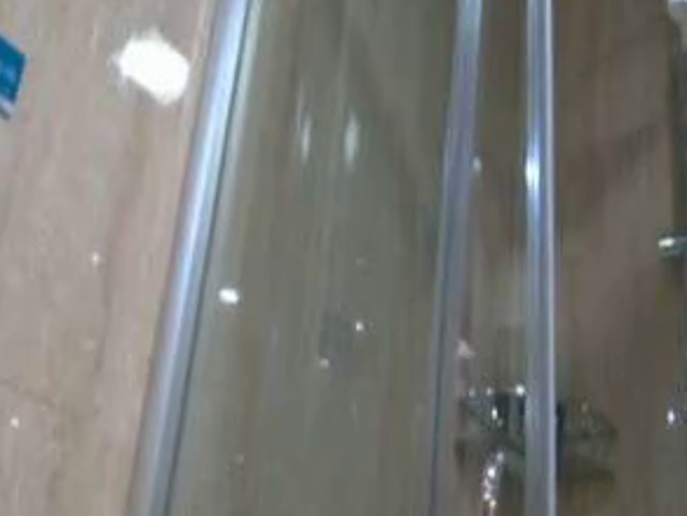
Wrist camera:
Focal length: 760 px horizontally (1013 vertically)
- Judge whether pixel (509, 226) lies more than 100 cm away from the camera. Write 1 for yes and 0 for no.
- 0
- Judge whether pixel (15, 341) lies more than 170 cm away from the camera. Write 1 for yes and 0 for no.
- 0
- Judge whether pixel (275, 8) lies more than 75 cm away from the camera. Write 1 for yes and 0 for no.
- 1
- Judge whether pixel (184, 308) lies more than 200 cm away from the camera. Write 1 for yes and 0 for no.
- 0
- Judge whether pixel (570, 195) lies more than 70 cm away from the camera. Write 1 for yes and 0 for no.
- 1
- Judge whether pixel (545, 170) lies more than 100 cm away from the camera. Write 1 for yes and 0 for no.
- 0
